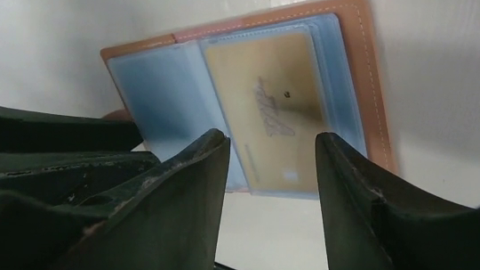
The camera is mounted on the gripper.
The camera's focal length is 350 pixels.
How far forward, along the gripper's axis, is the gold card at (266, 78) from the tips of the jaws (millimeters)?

37

